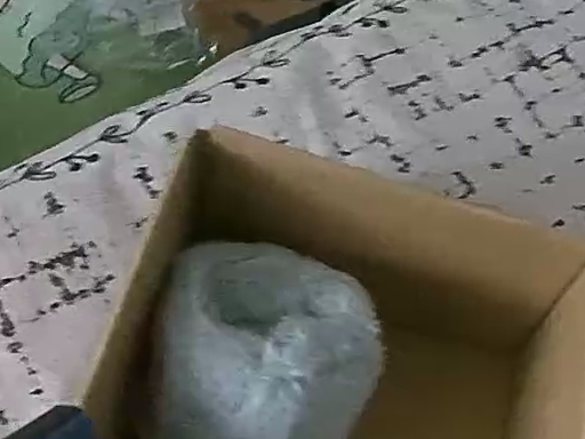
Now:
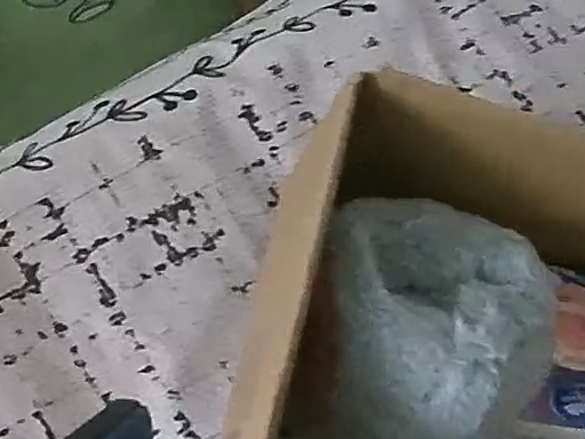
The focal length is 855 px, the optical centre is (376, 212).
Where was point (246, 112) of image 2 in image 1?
[140, 173]
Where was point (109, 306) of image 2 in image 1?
[8, 336]
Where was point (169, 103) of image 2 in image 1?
[75, 165]
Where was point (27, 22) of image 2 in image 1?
[20, 101]
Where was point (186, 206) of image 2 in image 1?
[81, 253]
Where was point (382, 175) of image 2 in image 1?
[233, 225]
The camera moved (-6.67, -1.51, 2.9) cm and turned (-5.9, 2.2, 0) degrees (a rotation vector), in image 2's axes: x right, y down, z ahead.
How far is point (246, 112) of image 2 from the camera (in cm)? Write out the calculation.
In image 1: (140, 173)
Lens distortion: too large to triangulate
Depth ≈ 33.0 cm
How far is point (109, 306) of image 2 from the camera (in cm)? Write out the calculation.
In image 1: (8, 336)
Lens distortion: too large to triangulate
Depth ≈ 28.6 cm
